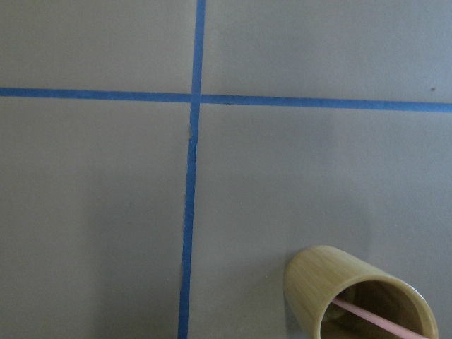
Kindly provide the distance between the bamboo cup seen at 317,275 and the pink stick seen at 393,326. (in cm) 6.1 centimeters
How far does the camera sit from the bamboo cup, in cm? 26.2 centimeters
